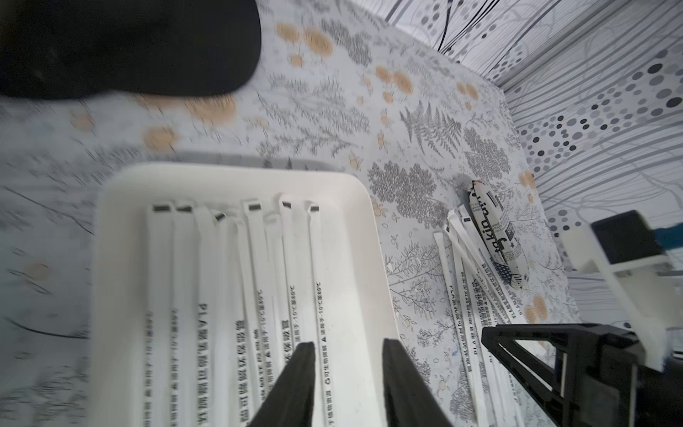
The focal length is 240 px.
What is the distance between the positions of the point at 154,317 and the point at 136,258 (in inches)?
1.51

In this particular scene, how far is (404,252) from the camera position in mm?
284

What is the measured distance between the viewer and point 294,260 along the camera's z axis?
20.9 cm

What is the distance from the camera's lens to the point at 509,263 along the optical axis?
0.348 m

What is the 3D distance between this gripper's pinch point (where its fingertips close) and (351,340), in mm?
132

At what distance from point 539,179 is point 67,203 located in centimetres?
78.3

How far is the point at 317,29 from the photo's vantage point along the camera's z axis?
1.035ft

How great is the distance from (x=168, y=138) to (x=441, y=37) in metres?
0.531

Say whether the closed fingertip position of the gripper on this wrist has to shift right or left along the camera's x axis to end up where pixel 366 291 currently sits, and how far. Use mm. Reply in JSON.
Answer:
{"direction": "right", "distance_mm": 20}

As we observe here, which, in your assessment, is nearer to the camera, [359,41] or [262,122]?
[262,122]

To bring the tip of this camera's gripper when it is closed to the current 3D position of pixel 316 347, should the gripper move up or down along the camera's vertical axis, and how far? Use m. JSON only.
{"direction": "down", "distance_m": 0.052}

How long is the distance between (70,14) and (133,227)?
11.4 cm

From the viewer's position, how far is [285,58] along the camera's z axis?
0.274 metres

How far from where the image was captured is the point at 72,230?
149 mm

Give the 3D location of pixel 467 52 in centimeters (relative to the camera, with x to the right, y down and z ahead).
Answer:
(27.1, -33.5, 52.9)

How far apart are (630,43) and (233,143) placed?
769 millimetres

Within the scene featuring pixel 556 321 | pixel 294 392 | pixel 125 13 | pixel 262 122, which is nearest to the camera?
pixel 294 392

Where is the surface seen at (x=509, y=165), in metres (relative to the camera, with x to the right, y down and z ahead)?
(0.346, -0.096, 0.503)

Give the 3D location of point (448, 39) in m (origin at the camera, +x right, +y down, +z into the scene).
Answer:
(0.213, -0.339, 0.495)

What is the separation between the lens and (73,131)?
0.534 ft

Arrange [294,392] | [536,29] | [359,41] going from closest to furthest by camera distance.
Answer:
1. [294,392]
2. [359,41]
3. [536,29]

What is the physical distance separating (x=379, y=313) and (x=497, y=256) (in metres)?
0.240

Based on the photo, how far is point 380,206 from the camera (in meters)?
0.285

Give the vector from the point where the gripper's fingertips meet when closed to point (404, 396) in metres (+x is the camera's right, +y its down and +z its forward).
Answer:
(0.016, -0.004, -0.030)

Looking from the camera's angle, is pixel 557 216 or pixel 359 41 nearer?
pixel 359 41

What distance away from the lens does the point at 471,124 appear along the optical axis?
0.469 meters

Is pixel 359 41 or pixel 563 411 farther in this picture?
pixel 359 41
